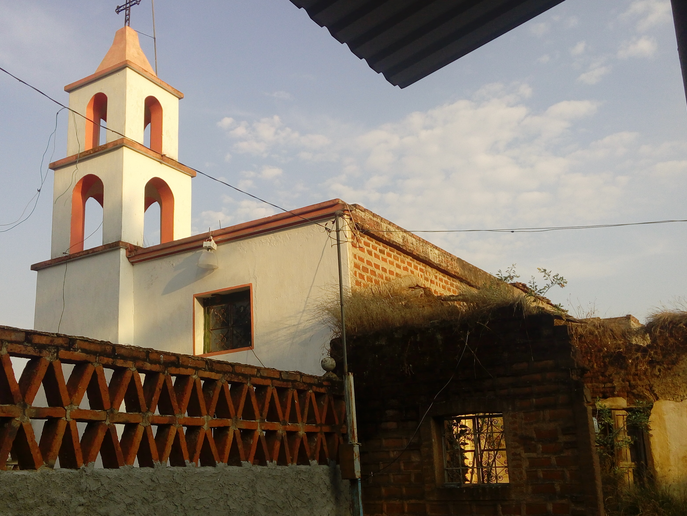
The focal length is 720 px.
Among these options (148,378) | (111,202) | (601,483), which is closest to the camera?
(148,378)

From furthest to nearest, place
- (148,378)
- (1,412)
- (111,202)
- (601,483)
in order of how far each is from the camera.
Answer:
(111,202)
(601,483)
(148,378)
(1,412)

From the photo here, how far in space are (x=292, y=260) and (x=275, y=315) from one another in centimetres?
85

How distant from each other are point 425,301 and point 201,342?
3.68 m

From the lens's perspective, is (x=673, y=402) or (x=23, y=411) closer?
(x=23, y=411)

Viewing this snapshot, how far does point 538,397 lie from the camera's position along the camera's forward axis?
8059 mm

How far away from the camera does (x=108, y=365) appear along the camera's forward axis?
5.78m

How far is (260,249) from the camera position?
11.0m

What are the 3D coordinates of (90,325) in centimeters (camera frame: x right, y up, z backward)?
(-437, -117, -1221)

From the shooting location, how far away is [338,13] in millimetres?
2185

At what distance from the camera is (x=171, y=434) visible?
6.28m

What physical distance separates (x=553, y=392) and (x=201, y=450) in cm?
386

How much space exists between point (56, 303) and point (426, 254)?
6.72 m

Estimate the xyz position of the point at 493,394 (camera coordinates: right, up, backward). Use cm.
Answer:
(173, -157, -838)

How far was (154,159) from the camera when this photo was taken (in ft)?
45.4

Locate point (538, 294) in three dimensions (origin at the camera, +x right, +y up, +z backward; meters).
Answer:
(2.48, -0.47, -9.29)

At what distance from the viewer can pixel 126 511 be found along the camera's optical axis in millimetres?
5599

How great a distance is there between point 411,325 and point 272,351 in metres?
2.40

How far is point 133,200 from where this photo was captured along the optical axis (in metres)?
13.0

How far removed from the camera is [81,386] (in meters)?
5.51

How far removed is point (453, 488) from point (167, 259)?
6.14 m

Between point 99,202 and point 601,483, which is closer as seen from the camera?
point 601,483

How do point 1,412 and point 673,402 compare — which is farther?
point 673,402
